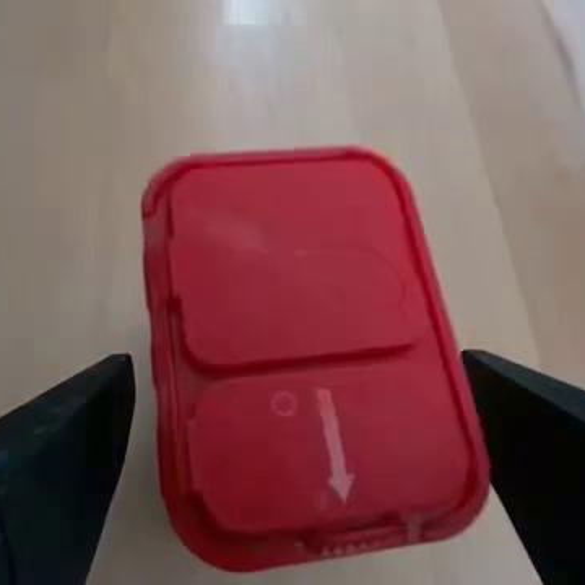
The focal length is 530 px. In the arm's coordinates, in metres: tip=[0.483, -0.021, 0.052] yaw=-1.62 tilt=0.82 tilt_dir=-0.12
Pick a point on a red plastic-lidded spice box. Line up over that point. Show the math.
Red plastic-lidded spice box: pixel (309, 340)
Going straight down, the gripper lands at: (291, 385)
Error right in the picture: about -0.003 m
Error up in the picture: about -0.003 m
Picture right, in the arm's axes = (cos(yaw), sin(yaw)) = (cos(-1.62), sin(-1.62)) = (-0.049, -0.999)
Picture up, in the arm's axes = (-sin(yaw), cos(yaw)) = (0.999, -0.049)
Move = error right * picture right + error up * picture up = -0.003 * (-0.049, -0.999) + (-0.003) * (0.999, -0.049) = (-0.003, 0.003) m
Target = tip + move = (0.483, -0.021) + (-0.003, 0.003) = (0.480, -0.018) m
Distance to move = sqrt((-0.003)^2 + 0.003^2) = 0.004 m
Lined up before the move (within 0.02 m)? 0.004 < 0.02, so yes
